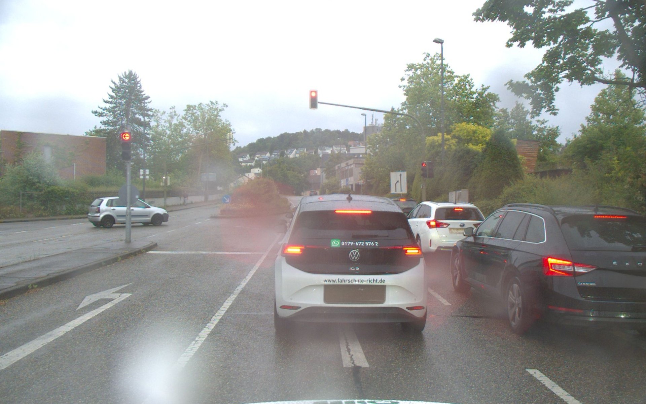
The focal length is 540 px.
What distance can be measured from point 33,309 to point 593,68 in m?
13.7

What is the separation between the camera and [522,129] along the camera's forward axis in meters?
75.9

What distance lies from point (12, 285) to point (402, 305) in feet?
21.2

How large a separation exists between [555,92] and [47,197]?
36.7 metres

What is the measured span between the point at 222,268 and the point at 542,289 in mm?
7678

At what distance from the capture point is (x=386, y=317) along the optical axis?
5.66m

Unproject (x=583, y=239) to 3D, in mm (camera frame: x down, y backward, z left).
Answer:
(397, -5560, -2614)

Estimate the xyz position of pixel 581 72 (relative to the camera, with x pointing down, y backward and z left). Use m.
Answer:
(-3.38, -15.21, -7.10)

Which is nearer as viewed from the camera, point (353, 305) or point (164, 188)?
point (353, 305)

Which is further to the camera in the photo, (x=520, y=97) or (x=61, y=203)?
(x=61, y=203)

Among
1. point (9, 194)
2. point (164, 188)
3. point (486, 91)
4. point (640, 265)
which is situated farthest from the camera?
point (164, 188)

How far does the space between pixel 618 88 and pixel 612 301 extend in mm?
11971

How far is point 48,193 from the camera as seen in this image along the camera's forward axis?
40227 mm

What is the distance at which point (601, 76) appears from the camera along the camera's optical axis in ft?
51.2

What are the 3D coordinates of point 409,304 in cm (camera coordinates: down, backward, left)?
(106, -574, -86)

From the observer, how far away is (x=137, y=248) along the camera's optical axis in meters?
14.7

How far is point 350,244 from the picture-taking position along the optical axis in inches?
227

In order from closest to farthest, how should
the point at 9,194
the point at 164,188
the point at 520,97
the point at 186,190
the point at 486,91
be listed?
1. the point at 520,97
2. the point at 9,194
3. the point at 486,91
4. the point at 164,188
5. the point at 186,190

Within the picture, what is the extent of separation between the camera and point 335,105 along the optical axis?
29.6 meters

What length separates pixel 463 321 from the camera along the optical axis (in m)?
5.81

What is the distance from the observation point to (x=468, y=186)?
28.3m

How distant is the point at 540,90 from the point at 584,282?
38.0ft

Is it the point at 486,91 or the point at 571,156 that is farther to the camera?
the point at 486,91
